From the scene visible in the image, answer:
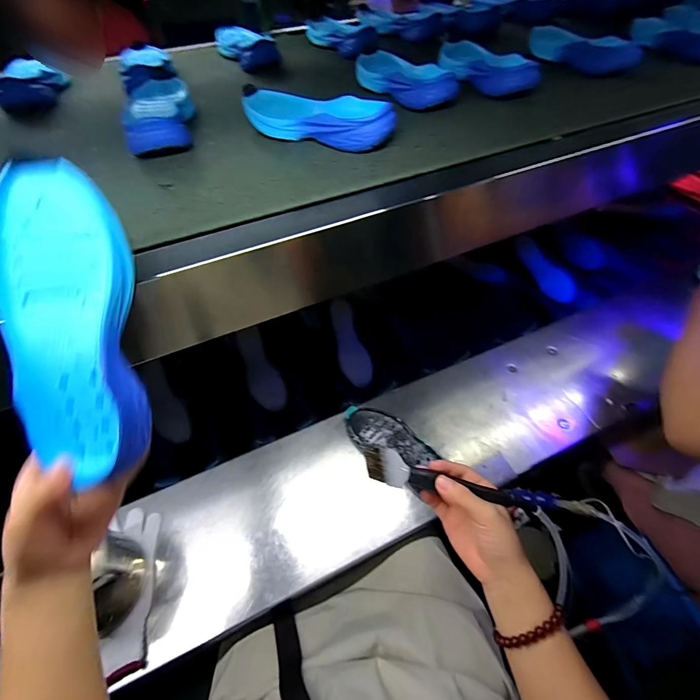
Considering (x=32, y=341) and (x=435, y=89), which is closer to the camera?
(x=32, y=341)

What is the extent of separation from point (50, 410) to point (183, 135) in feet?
1.265

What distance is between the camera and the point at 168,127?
0.438 m

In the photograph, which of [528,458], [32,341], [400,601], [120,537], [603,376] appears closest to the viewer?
[32,341]

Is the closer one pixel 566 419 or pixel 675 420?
pixel 675 420

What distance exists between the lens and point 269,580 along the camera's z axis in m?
0.522

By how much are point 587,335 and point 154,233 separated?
867 millimetres

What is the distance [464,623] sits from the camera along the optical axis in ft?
1.502

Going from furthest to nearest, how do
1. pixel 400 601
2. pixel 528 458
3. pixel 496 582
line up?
1. pixel 528 458
2. pixel 400 601
3. pixel 496 582

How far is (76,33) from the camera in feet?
3.367

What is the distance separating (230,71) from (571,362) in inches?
37.06

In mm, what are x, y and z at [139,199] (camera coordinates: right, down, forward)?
(-236, -170, 390)

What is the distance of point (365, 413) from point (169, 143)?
1.672 feet

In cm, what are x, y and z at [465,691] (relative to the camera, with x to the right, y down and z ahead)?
(13.0, 38.6, 39.2)

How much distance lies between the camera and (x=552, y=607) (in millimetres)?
302

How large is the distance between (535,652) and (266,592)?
0.373 m

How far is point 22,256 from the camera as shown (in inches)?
10.17

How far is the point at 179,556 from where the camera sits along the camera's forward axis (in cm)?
54.5

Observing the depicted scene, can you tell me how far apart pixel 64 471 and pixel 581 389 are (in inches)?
35.51

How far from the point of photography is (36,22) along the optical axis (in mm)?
965

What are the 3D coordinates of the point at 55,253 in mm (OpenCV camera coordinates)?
(-219, -72, 258)

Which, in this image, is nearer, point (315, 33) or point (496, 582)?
point (496, 582)

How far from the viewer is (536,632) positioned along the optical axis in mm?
296
